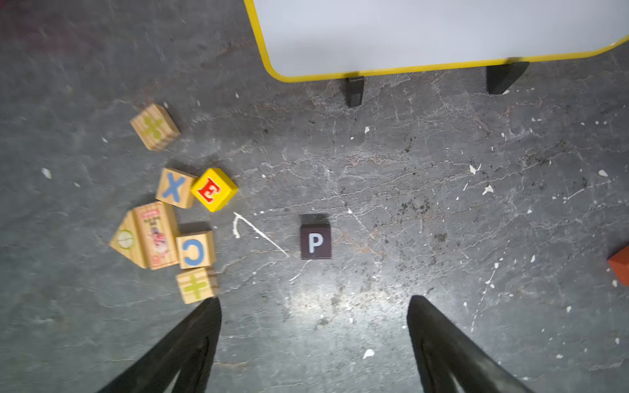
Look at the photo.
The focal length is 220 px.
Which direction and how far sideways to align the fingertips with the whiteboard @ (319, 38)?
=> Right 0.4 centimetres
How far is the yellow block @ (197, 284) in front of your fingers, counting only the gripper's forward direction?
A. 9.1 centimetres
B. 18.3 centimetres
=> A
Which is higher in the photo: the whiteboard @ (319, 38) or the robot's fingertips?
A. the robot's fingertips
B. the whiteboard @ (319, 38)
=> B
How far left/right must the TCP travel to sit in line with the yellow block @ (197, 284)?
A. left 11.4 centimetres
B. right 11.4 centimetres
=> A
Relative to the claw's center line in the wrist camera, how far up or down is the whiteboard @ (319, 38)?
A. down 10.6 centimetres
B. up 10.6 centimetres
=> B
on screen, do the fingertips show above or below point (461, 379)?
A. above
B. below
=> A
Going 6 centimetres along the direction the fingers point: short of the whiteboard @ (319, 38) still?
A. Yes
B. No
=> A
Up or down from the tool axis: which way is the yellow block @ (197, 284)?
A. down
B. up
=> A
